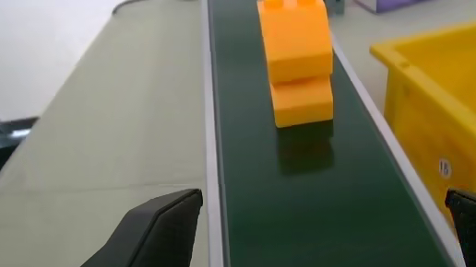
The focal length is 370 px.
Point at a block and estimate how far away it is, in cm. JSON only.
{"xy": [294, 21], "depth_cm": 16.2}
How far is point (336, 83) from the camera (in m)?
0.209
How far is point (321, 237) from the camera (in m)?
0.134
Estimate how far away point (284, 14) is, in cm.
16.1
